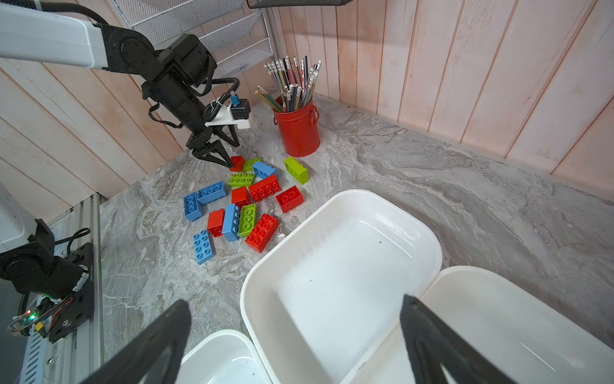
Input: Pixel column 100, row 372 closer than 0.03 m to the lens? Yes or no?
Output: No
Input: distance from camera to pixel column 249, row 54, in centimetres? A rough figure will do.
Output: 65 cm, roughly.
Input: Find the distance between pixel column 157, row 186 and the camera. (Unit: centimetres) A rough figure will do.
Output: 61 cm or so.
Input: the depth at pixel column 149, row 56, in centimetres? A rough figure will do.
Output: Around 34 cm.
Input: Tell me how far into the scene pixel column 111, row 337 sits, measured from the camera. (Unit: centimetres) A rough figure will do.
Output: It's about 36 cm away.
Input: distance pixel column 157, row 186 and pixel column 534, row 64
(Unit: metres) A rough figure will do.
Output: That's roughly 0.81 m.
